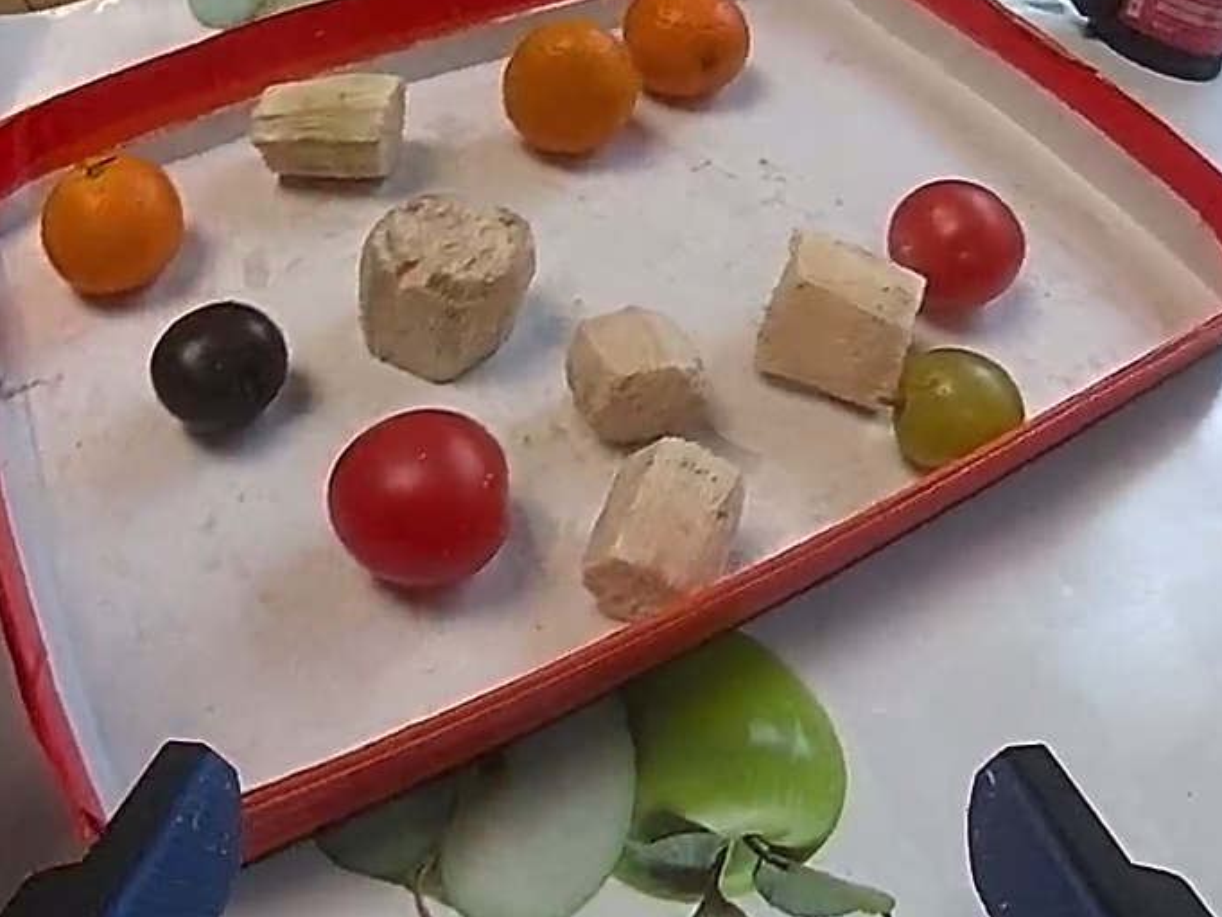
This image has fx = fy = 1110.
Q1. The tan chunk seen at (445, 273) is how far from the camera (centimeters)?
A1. 21.5 cm

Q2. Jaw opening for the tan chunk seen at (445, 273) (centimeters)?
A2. 3.5 cm

